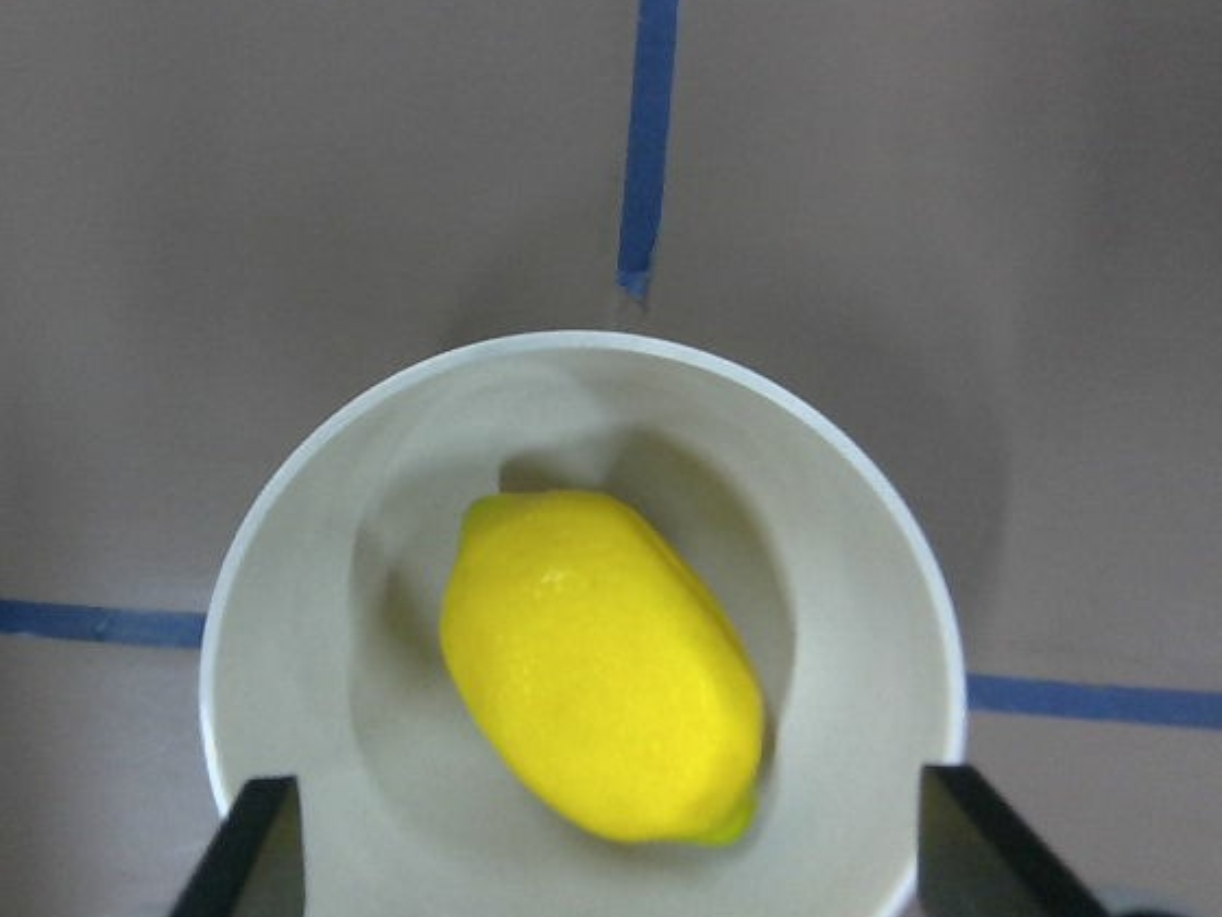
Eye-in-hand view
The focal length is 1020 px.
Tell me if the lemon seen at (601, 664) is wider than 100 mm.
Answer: no
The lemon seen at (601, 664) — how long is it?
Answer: 96 mm
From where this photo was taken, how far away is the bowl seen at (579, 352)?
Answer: 194 mm
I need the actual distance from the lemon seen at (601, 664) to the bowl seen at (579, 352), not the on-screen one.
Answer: 66 mm
